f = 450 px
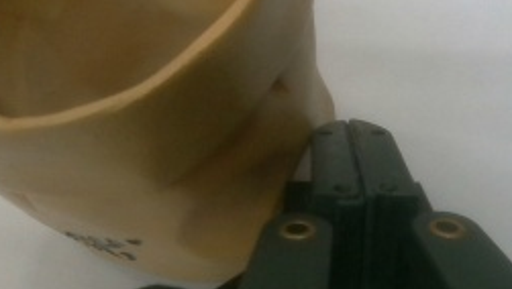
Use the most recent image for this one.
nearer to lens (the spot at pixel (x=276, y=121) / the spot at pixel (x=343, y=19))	the spot at pixel (x=276, y=121)
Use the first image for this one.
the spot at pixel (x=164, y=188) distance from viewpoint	3in
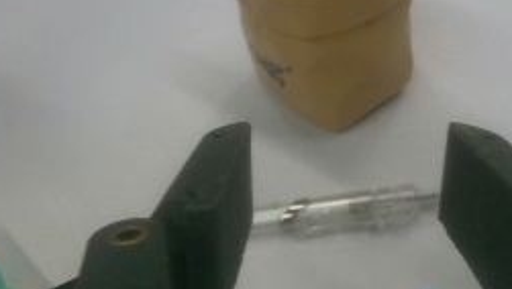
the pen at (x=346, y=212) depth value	7in
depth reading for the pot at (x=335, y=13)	6in
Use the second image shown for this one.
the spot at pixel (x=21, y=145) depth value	10in
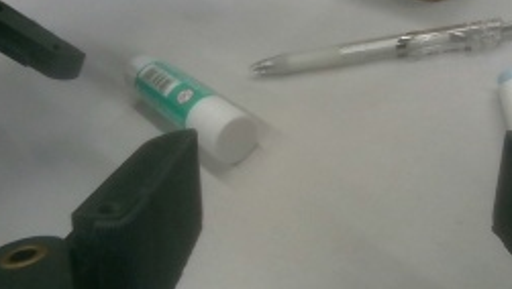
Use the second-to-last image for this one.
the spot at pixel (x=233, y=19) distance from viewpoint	11in
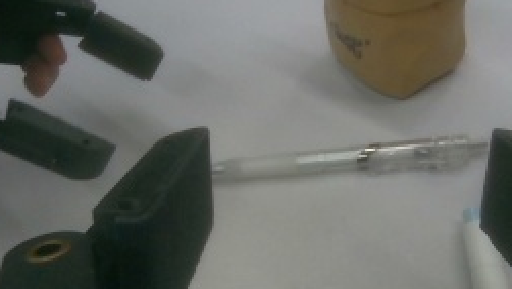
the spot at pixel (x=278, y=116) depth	10in
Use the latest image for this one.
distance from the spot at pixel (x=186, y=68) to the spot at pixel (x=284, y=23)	3in
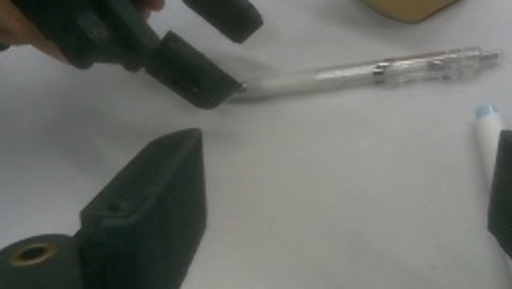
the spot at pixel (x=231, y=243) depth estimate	8in
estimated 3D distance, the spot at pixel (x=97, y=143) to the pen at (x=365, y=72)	6in
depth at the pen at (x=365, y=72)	9in
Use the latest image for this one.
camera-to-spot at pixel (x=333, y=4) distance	11in
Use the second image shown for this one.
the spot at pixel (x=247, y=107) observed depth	9in
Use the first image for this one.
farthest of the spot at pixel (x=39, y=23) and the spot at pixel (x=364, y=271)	the spot at pixel (x=39, y=23)
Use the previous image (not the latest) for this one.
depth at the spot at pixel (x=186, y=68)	13in
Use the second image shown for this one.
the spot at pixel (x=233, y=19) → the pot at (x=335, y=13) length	6in
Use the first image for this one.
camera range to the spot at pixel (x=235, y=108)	3in
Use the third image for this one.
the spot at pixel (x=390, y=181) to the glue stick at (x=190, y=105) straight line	4in
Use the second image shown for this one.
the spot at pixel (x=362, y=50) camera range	7in
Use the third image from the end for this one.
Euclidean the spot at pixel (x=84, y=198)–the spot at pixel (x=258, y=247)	4in
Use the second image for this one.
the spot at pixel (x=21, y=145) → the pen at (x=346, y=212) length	7in
